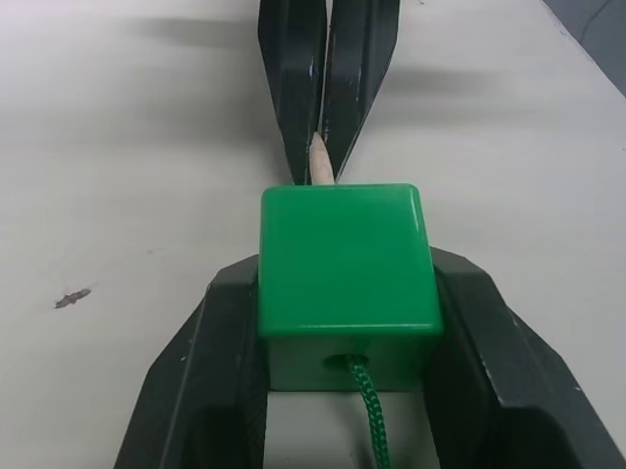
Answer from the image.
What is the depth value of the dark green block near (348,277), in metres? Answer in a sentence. The estimated depth of the dark green block near (348,277) from the camera is 0.073 metres.
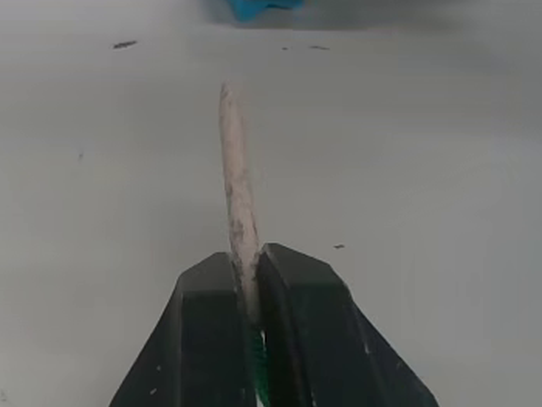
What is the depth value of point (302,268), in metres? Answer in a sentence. The estimated depth of point (302,268) from the camera is 0.086 metres.
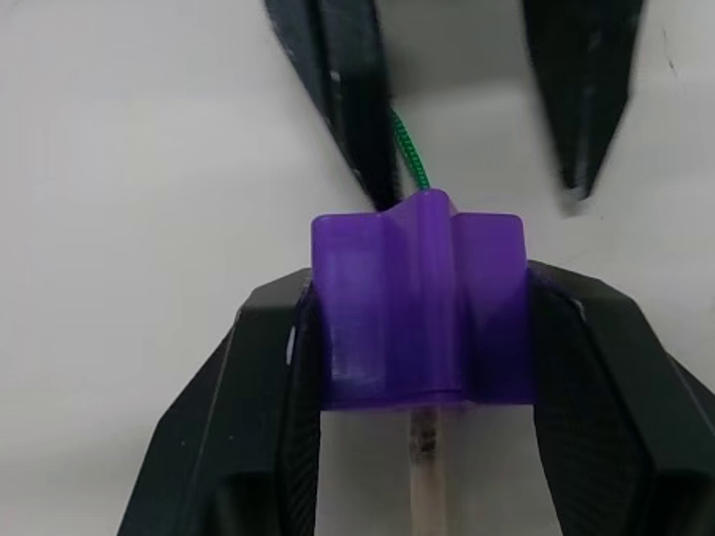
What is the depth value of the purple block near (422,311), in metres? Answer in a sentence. The estimated depth of the purple block near (422,311) from the camera is 0.082 metres.
